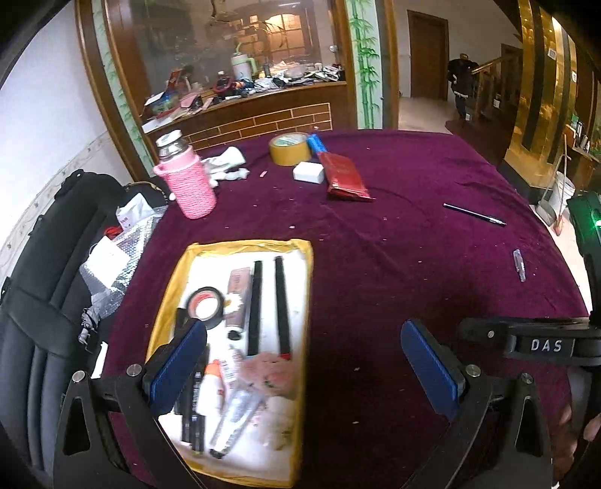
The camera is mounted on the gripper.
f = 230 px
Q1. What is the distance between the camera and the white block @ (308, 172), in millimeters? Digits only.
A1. 456

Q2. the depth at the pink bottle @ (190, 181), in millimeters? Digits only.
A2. 379

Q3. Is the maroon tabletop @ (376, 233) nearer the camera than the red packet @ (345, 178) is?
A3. Yes.

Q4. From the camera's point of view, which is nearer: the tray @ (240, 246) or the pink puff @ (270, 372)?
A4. pink puff

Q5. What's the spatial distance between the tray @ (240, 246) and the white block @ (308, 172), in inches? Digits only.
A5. 9.2

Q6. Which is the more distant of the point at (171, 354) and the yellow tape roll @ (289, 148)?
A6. yellow tape roll @ (289, 148)

